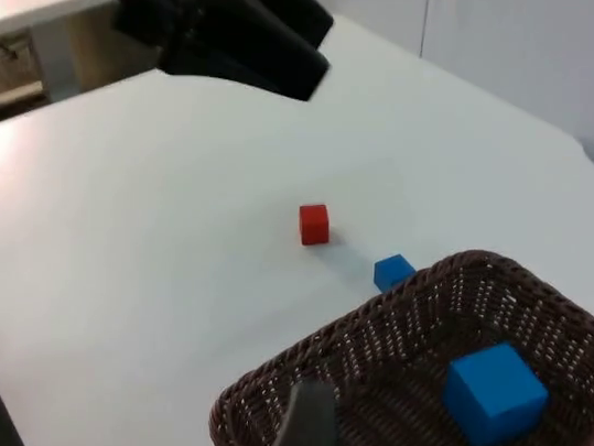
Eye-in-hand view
How much farther the spot at 536,63 is than the spot at 243,411 from the camera: 36.8 cm.
The spot at 444,126 sits 87.1 cm from the camera.
The spot at 148,215 appears at a camera distance of 73.9 cm.
As the crow flies, the spot at 444,126 to the spot at 181,356 is 47.1 cm.
The distance between the camera and the spot at 589,26 comes out to 76.5 cm.
In this image, the depth of the spot at 181,356 is roughly 58.9 cm.
Measured point to point, the spot at 261,406 and the spot at 589,26 are 56.6 cm apart.
